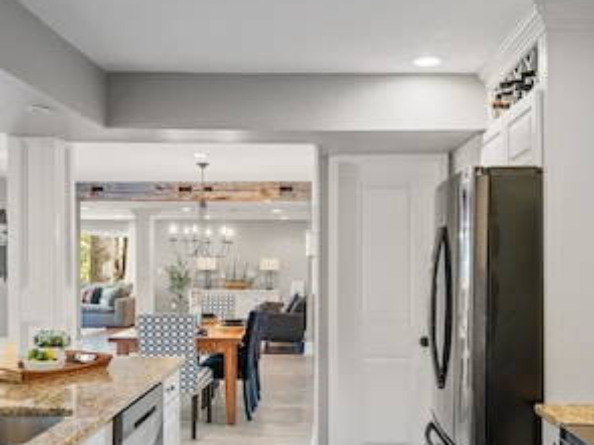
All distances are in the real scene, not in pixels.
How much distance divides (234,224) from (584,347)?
12334 mm

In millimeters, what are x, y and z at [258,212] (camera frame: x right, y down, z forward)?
(-691, -162, 12995)

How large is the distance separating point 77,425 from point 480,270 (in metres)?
1.52

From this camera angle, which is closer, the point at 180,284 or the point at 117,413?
the point at 117,413

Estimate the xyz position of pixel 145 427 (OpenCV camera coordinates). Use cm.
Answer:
(-64, 88, 296)

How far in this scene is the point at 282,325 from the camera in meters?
11.0

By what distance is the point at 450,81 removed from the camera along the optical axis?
12.0 feet

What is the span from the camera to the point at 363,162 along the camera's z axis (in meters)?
4.32

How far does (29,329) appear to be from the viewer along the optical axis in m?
3.90

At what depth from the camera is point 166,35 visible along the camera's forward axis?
308cm

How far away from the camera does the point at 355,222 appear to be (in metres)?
4.31

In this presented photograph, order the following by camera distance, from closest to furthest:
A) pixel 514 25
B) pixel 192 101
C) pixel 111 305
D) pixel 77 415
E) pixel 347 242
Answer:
1. pixel 77 415
2. pixel 514 25
3. pixel 192 101
4. pixel 347 242
5. pixel 111 305

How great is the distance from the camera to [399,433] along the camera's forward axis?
4.31 m

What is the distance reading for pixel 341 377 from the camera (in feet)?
14.1

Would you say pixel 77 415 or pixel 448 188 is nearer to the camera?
pixel 77 415

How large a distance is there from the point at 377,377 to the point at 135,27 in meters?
2.50

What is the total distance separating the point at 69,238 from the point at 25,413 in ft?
5.67

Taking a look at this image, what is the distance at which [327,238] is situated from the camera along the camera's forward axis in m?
4.32

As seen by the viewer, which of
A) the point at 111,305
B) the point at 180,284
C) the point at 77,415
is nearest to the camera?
the point at 77,415

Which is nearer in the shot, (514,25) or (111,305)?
(514,25)

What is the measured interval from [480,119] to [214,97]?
137 cm

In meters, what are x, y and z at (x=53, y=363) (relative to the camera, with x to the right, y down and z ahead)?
(-1.14, 0.66, 3.28)

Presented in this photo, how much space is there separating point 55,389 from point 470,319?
1.72 m
